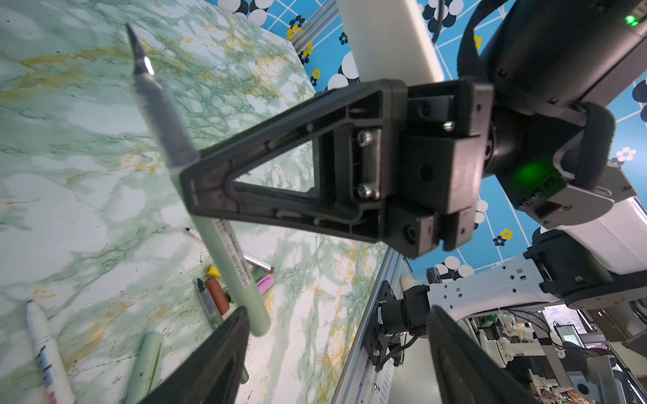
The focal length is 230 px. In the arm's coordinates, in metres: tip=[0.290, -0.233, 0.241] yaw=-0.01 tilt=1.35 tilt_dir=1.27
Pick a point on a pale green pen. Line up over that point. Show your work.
Pale green pen: pixel (153, 96)
Spot straight below the gripper: (132, 369)
Gap right in the picture ≈ -0.089 m, ignoring height (the point only appears right of the landing spot because of the viewpoint)
Gap up in the picture ≈ 0.042 m
Picture right, in the arm's axes = (cos(yaw), sin(yaw)) = (cos(-0.01), sin(-0.01)) = (1.000, -0.010)
Picture up, in the arm's axes = (-sin(yaw), cos(yaw)) = (0.010, 1.000)
Move = gap right · picture right + gap up · picture up = -0.089 · (1.000, -0.010) + 0.042 · (0.010, 1.000) = (-0.089, 0.043) m
New position = tip + move = (0.290, -0.233) + (-0.089, 0.043) = (0.201, -0.190) m
Length of the move = √((-0.089)² + 0.043²) = 0.099 m
Lined up already (within 0.02 m)? 0.099 ≥ 0.02, so no
